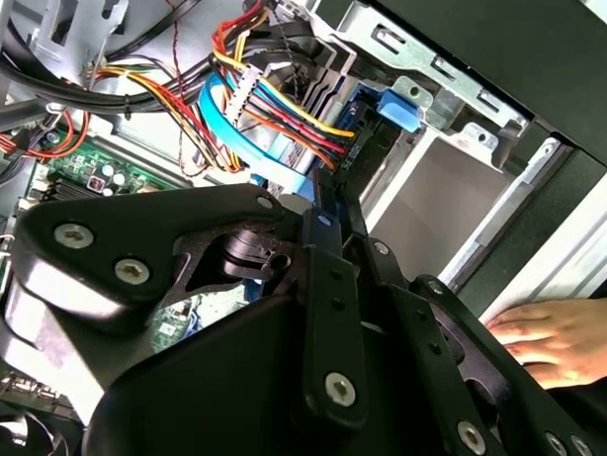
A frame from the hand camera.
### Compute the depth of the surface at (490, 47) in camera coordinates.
Approximately 13.2 cm.

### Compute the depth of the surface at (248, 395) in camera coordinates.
Approximately 6.5 cm.

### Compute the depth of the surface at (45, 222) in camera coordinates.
Approximately 6.9 cm.

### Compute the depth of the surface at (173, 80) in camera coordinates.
Approximately 23.6 cm.

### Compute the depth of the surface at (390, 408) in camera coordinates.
Approximately 7.5 cm.

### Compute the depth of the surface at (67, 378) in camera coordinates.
Approximately 6.9 cm.

